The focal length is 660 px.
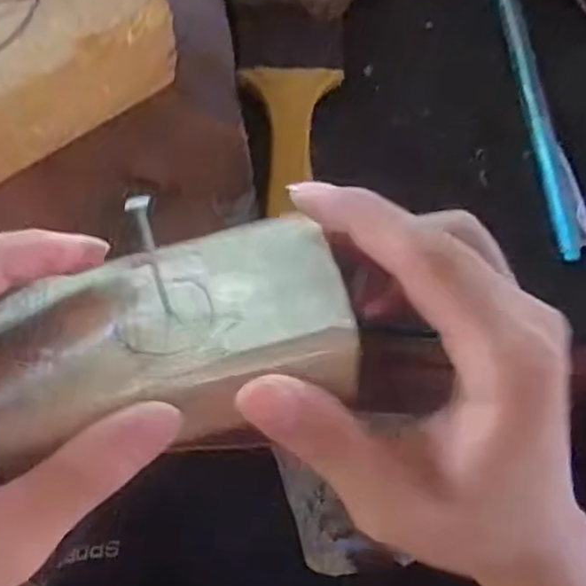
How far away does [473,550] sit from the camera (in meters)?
0.212

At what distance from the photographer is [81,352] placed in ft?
0.625

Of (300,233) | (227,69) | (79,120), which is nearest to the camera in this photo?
(300,233)

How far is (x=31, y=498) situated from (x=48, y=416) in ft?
0.077

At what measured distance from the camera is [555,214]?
0.994ft

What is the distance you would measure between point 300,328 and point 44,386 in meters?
0.075

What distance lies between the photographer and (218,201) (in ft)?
0.884

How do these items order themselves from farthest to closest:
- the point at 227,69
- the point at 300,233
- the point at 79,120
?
the point at 227,69
the point at 79,120
the point at 300,233

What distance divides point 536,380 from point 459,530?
0.173 feet

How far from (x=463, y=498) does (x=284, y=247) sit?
0.095 meters

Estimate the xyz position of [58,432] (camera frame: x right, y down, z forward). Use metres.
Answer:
(-0.065, 0.038, 0.174)

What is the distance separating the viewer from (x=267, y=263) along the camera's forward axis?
211mm

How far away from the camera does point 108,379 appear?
18.4 centimetres

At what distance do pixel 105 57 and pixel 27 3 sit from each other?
0.099ft

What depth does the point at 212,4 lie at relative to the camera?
0.292 meters

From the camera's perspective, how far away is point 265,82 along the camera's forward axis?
0.982 feet

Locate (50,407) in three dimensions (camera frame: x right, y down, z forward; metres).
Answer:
(-0.069, 0.032, 0.179)

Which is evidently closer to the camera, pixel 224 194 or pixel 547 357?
pixel 547 357

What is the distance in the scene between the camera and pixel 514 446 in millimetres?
194

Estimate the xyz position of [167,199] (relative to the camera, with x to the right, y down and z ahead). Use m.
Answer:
(-0.050, -0.035, 0.268)

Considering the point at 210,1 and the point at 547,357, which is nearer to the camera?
the point at 547,357

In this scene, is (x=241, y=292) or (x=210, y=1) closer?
(x=241, y=292)

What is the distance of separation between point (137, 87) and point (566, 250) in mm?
184
